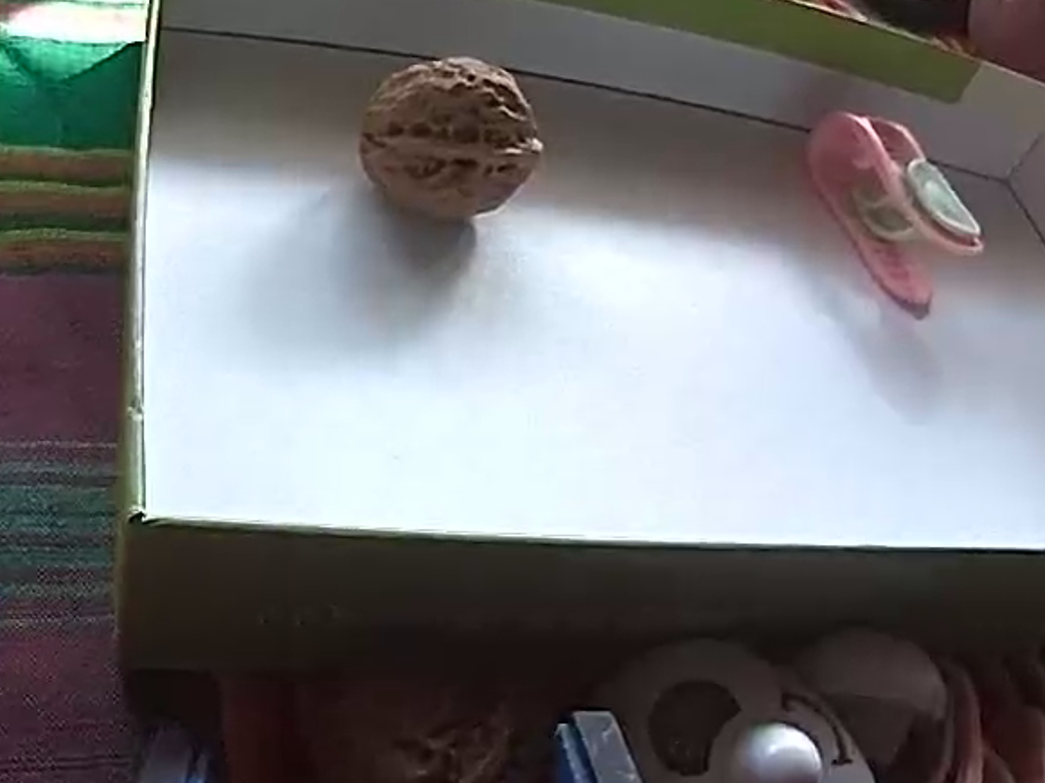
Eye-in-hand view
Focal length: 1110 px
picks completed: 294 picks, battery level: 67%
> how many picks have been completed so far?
294 picks
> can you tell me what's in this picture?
a walnut and a small pink clip-like item with pale green pads sit in a shallow white-lined box on a striped cloth, with parts of what looks like a gripper at the bottom edge.
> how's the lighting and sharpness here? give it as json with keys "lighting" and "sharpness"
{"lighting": "uneven, bright in the middle with dark areas at the bottom", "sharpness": "a bit soft"}
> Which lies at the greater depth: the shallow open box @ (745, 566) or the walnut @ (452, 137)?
The walnut
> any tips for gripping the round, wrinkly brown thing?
grip firmly around its middle, it may roll
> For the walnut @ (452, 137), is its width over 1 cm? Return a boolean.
True
